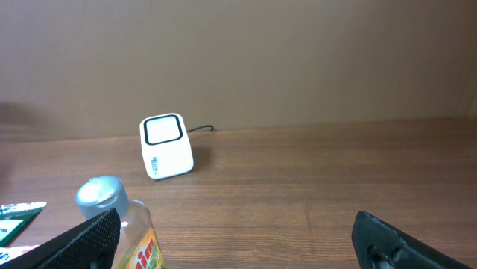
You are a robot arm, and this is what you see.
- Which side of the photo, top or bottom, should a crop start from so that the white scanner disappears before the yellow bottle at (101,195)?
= top
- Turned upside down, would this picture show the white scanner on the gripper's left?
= no
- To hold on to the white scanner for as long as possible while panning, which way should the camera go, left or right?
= left
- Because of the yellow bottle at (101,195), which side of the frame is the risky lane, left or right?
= left
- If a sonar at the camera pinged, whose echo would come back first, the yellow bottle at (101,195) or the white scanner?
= the yellow bottle
